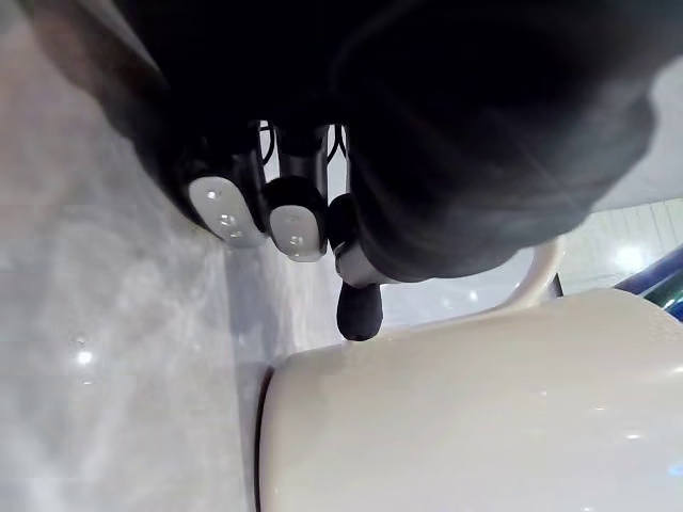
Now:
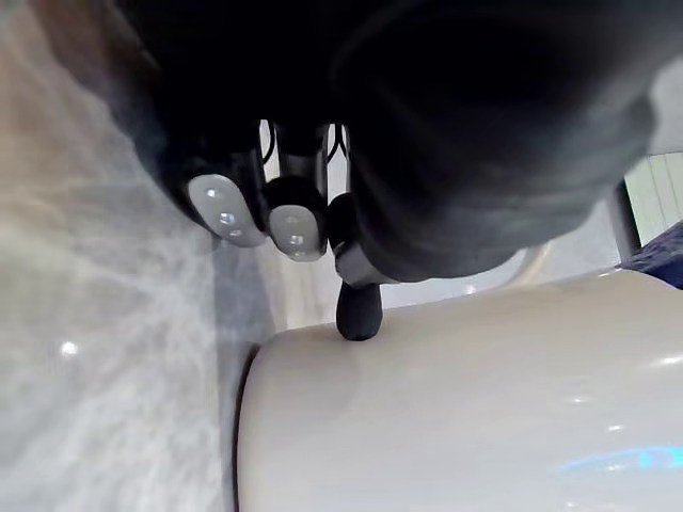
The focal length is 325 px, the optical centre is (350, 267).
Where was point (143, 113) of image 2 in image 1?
on the gripper
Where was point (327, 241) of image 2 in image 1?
on the gripper
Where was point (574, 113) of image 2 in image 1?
on the gripper
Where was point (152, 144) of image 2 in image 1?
on the gripper
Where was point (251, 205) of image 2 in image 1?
on the gripper
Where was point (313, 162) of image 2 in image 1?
on the gripper
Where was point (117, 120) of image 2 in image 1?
on the gripper
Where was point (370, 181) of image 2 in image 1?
on the gripper
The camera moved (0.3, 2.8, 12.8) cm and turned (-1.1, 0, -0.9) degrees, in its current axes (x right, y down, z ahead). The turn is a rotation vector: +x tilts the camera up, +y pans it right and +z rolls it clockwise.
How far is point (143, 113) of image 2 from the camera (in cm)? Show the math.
Match in image 1: it moves with the camera, so can't triangulate
Estimated depth: about 8.9 cm
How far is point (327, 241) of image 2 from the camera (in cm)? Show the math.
Match in image 1: it moves with the camera, so can't triangulate
Estimated depth: about 11.4 cm
